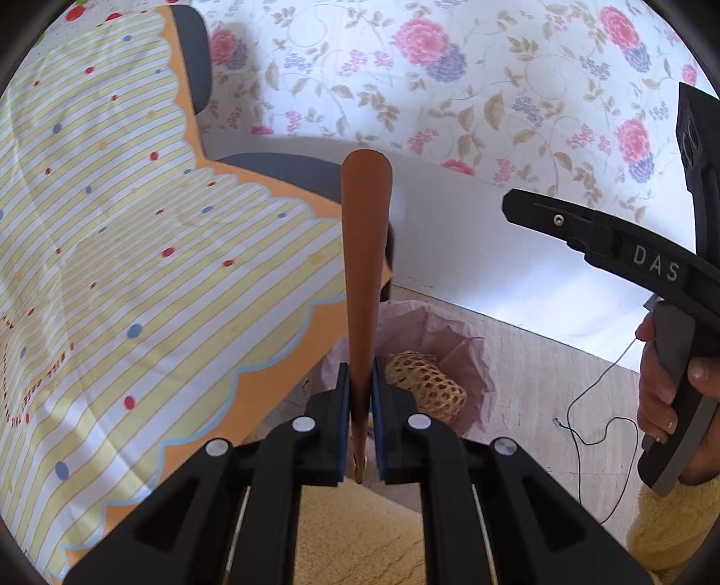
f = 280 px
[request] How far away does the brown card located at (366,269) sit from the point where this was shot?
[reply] roughly 6.7 cm
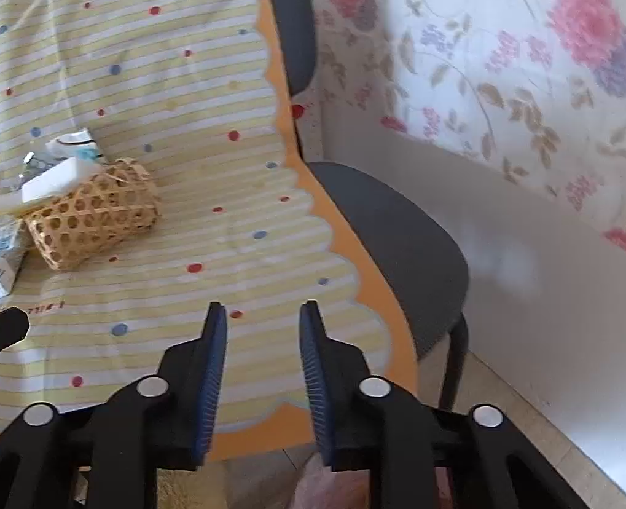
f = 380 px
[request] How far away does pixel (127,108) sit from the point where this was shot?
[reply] roughly 42.9 cm
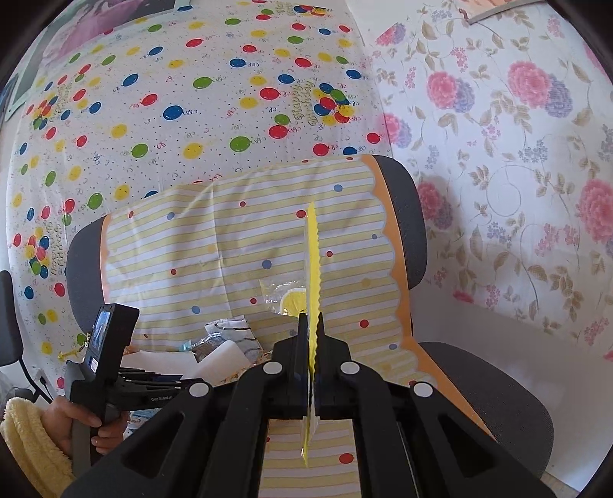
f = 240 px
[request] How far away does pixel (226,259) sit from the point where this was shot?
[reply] roughly 35.1 cm
